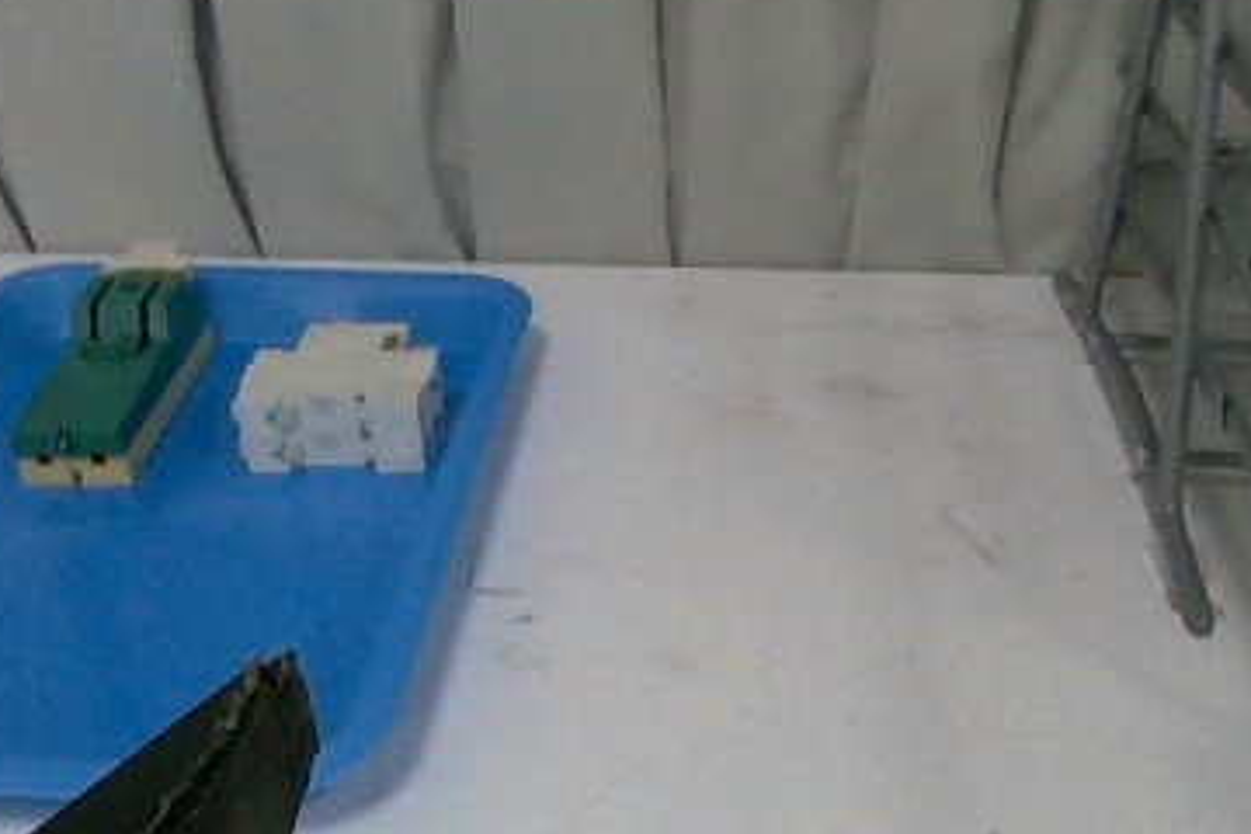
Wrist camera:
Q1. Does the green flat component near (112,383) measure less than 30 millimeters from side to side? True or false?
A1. False

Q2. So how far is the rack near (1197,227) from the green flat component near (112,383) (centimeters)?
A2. 44.7

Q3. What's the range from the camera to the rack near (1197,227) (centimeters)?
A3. 52.1

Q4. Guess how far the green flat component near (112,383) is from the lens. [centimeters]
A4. 58.9

